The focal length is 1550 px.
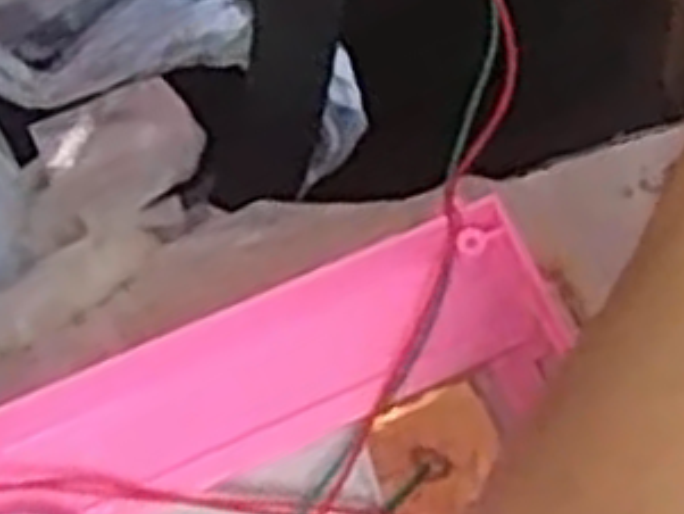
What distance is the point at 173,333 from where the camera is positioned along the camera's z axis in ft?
0.807

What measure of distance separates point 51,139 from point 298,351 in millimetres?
52

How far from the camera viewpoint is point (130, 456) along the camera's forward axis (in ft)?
0.794

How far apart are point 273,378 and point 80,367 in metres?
0.030

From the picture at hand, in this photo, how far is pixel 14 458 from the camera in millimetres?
241

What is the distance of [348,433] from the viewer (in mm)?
244

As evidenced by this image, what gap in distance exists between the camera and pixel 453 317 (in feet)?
0.803

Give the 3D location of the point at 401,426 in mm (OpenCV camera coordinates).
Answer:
(9, 27, 244)

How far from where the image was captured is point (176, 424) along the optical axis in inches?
9.58

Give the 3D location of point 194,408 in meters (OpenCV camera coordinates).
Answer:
(-0.023, 0.024, 0.244)

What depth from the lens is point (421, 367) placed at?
24.4 cm

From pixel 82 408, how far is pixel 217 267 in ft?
0.109

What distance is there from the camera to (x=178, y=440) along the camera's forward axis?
0.243m

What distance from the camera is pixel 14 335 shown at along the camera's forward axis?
0.845 feet

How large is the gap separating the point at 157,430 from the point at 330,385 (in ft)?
0.090

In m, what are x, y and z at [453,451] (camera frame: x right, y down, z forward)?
(0.017, 0.030, 0.240)
